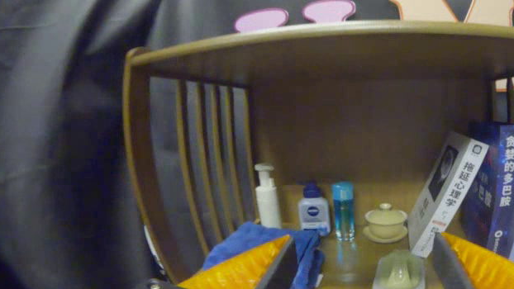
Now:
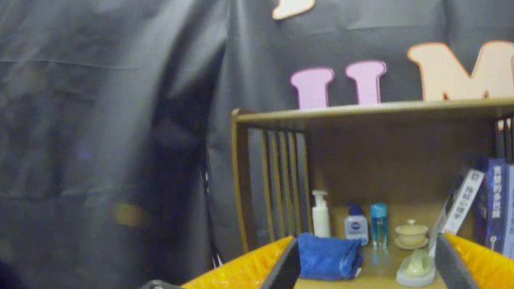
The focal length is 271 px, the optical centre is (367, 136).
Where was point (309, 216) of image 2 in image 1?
[253, 199]
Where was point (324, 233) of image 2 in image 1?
[272, 221]
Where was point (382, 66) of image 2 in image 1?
[350, 6]
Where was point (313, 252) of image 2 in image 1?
hidden
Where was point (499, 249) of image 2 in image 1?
[505, 248]
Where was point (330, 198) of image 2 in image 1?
[279, 175]
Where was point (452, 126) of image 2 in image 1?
[438, 84]
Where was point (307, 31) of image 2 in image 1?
out of view
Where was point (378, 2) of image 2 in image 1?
out of view
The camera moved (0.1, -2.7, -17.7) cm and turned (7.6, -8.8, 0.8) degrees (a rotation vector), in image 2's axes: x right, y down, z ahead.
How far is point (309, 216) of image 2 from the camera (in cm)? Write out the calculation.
In image 1: (253, 199)
Lens distortion: too large to triangulate
Depth ≈ 71.2 cm
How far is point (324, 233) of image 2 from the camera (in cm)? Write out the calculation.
In image 1: (272, 221)
Lens distortion: too large to triangulate
Depth ≈ 66.9 cm
